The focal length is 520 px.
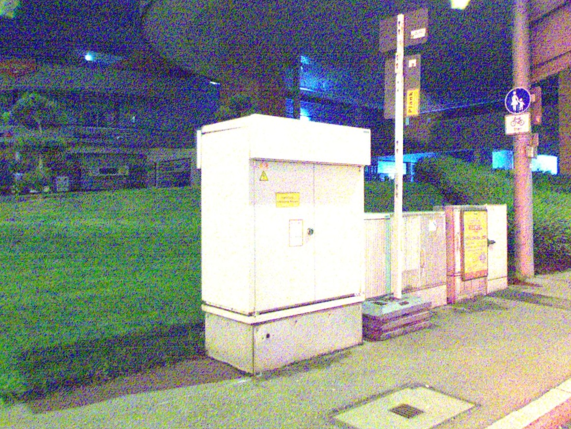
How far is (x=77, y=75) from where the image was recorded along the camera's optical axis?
4850cm

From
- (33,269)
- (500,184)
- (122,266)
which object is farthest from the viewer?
(500,184)

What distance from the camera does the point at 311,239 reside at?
428 centimetres

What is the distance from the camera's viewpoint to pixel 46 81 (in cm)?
4810

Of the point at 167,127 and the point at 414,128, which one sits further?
the point at 167,127

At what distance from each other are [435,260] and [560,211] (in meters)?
4.70

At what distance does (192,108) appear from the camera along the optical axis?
176 ft

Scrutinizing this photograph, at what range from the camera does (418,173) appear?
61.7 ft

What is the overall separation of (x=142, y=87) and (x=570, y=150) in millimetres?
38910

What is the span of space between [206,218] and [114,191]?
9.88m

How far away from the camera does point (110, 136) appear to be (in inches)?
1945

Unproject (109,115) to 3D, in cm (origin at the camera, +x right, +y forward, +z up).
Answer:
(-2018, 5989, 1094)

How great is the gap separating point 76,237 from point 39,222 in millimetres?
891

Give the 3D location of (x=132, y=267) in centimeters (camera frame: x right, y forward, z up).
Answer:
(-184, 638, -61)

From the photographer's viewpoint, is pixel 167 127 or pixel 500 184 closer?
pixel 500 184

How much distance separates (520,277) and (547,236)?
4.42 ft

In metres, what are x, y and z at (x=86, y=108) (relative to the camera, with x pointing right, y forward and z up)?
(-22.83, 60.08, 11.72)

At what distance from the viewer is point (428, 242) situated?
6011 millimetres

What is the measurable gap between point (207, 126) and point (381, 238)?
223cm

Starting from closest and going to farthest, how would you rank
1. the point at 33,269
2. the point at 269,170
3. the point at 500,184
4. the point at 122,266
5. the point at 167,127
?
the point at 269,170
the point at 33,269
the point at 122,266
the point at 500,184
the point at 167,127

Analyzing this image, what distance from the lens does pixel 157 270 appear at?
6.40 metres

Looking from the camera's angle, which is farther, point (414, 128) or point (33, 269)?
point (414, 128)

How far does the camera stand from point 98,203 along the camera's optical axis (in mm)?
11462
